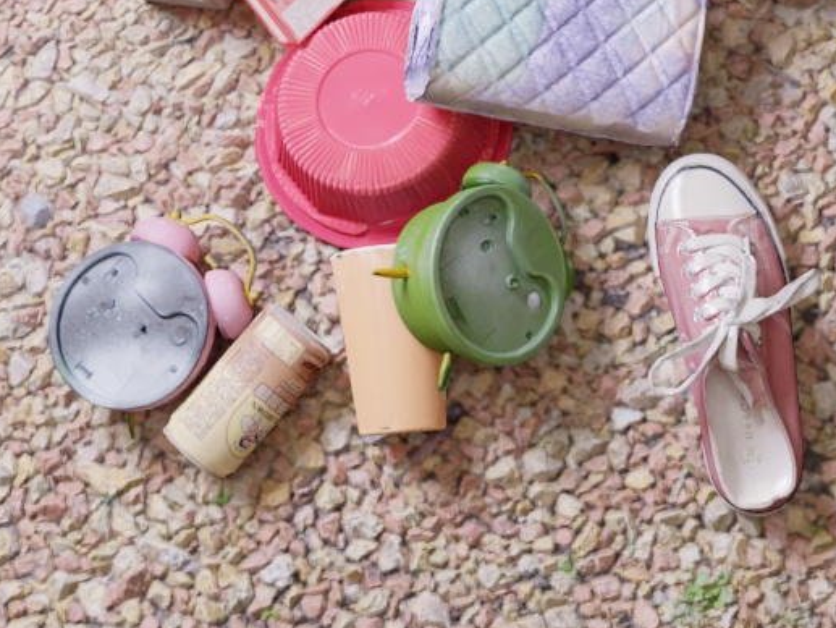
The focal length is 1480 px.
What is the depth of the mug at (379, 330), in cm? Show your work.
Endpoints: (375, 246), (406, 433)
Real size ≈ 12.9 cm
Apparent size = √((406 - 375)² + (433 - 246)²) = 190 px
Depth = focal length × real size / apparent size = 1480 × 12.9 / 190 = 100.5 cm
